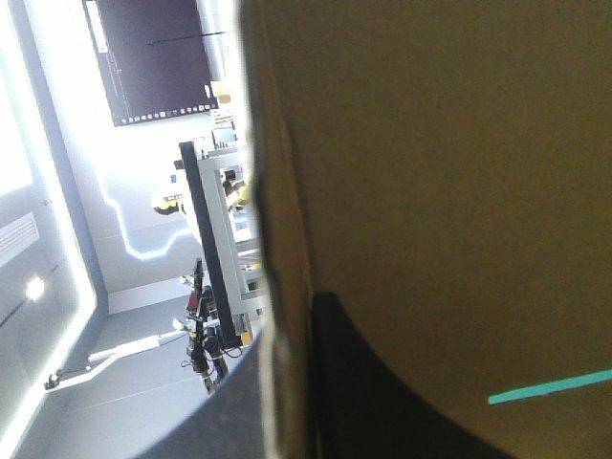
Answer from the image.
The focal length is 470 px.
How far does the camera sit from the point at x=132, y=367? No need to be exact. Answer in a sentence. The distance between the lens and the point at x=132, y=367 is 5.2 m.
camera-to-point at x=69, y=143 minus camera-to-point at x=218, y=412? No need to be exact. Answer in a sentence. Depth-wise, the point at x=69, y=143 exceeds the point at x=218, y=412 by 5.6 m.
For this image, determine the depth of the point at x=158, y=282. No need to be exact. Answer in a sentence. The range from the camera to the point at x=158, y=282 is 6.4 m.
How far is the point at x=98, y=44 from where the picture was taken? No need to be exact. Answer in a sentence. The distance from the camera to the point at x=98, y=44 is 5.4 m.
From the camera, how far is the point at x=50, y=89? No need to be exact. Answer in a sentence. Looking through the camera, the point at x=50, y=89 is about 5.5 m away.
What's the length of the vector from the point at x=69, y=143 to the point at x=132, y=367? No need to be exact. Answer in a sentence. distance from the point at x=69, y=143 to the point at x=132, y=367 is roughly 2.7 m
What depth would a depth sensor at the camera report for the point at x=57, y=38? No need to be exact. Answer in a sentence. The point at x=57, y=38 lies at roughly 5.4 m from the camera.
